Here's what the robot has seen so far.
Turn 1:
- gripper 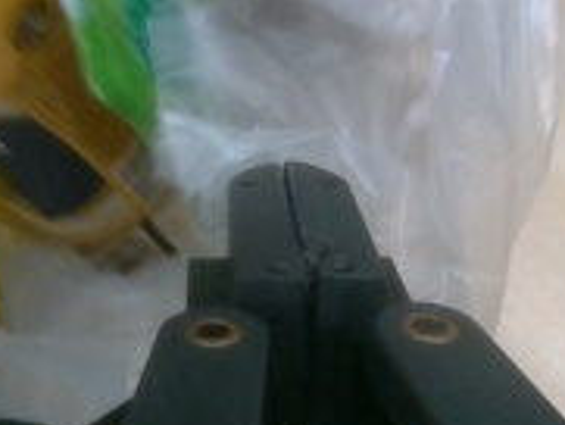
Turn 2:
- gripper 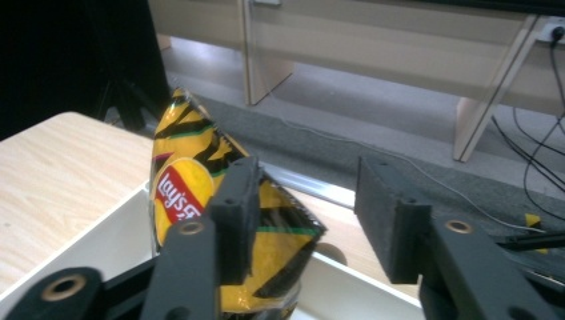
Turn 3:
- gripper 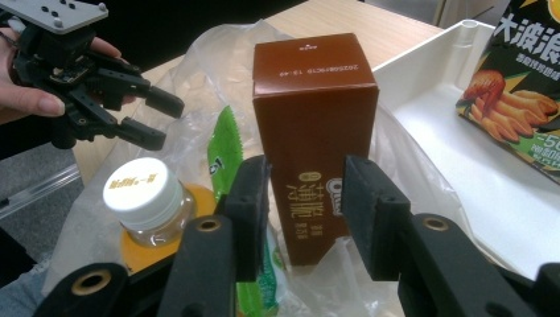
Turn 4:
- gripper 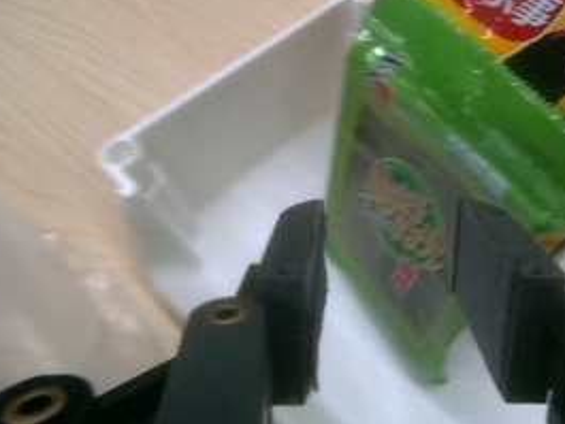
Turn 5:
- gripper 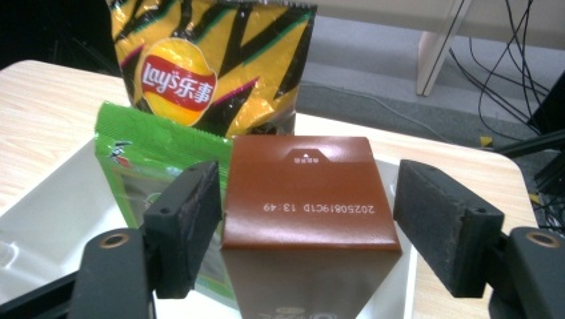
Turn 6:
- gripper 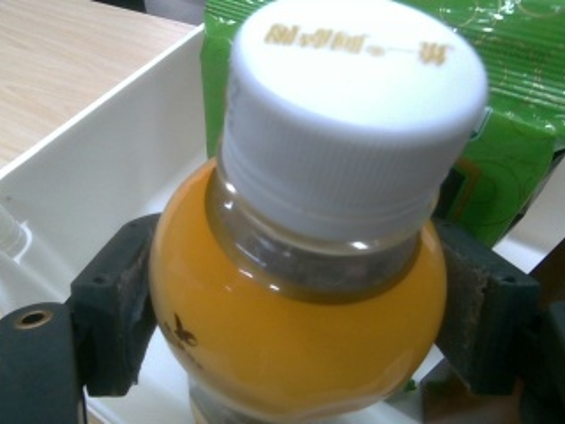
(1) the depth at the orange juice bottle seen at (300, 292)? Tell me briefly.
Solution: Roughly 0.062 m.
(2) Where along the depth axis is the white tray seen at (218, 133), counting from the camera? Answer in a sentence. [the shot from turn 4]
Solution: It's roughly 0.274 m from the lens.
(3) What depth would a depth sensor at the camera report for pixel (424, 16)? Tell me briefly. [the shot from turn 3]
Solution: Estimated at 1.839 m.
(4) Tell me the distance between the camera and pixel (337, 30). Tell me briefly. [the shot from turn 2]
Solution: Estimated at 1.338 m.
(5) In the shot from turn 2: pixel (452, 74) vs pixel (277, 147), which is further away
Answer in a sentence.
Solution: My answer is pixel (277, 147).
